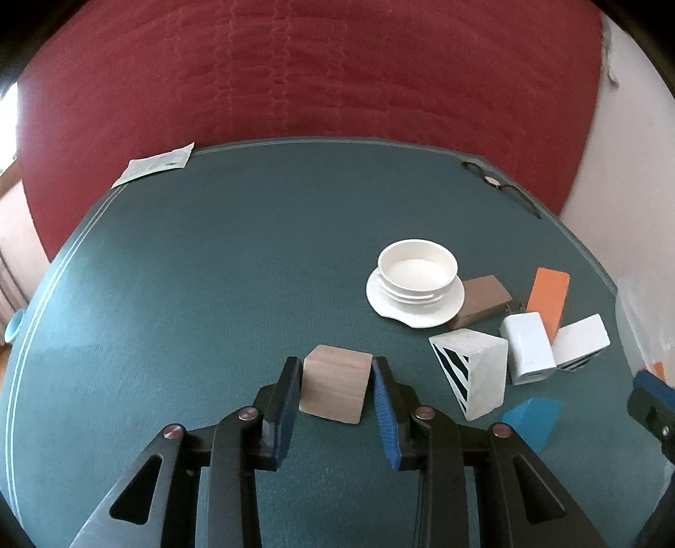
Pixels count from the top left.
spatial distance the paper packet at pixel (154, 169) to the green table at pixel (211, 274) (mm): 304
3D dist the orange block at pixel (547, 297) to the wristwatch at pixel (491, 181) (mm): 309
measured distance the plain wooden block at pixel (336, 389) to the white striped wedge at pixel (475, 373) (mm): 70
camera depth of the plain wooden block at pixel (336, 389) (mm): 112
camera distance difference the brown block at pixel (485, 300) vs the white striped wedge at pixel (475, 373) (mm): 44
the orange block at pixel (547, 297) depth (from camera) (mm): 148
